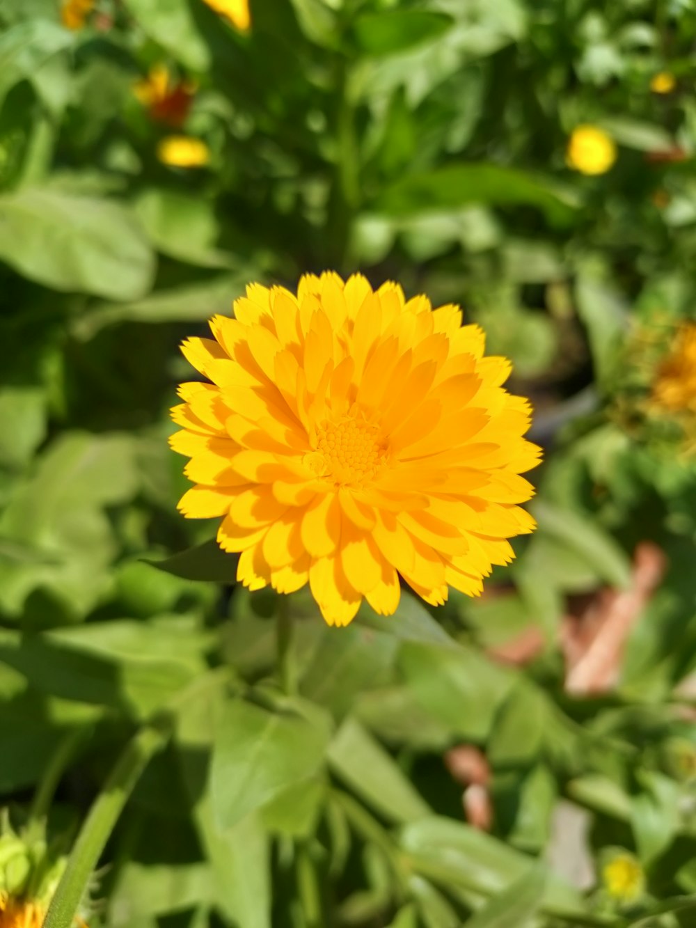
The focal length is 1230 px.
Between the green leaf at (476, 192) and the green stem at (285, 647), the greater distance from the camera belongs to the green leaf.
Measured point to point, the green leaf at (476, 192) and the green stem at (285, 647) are 15.6 centimetres apart.
